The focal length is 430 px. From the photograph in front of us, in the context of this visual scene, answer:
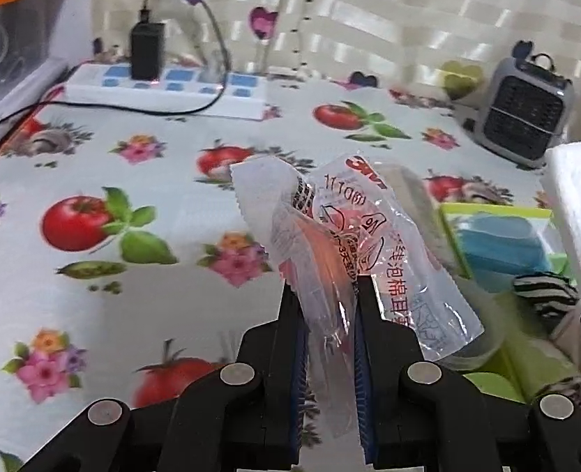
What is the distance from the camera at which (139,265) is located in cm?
31.5

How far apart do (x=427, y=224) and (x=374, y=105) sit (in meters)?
0.33

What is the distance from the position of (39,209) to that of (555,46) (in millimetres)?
736

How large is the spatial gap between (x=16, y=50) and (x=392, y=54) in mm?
546

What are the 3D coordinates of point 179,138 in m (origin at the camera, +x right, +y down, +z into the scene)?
(-0.121, -0.103, 0.447)

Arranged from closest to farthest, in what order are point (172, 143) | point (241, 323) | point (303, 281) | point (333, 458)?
point (303, 281) → point (333, 458) → point (241, 323) → point (172, 143)

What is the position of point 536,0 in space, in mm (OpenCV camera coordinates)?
(364, -342, 491)

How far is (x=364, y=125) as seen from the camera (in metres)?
0.53

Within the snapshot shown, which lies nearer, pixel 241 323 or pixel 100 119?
pixel 241 323

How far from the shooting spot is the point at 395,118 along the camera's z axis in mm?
565

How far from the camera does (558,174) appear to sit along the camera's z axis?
12.8 centimetres

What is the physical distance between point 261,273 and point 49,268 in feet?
0.55

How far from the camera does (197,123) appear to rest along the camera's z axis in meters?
0.47

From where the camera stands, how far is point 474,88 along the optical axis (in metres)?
0.61

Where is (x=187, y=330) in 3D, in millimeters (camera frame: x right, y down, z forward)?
(-70, 65, 284)

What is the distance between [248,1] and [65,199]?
0.36m

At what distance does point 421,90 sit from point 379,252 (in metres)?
0.56

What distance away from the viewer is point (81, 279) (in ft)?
0.97

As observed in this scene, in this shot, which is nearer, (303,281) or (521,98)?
(303,281)

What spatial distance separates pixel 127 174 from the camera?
15.27 inches

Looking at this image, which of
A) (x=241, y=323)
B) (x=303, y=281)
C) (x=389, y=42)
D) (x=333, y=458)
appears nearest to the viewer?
(x=303, y=281)

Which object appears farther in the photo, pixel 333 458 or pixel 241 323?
pixel 241 323

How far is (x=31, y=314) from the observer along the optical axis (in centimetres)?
26.4
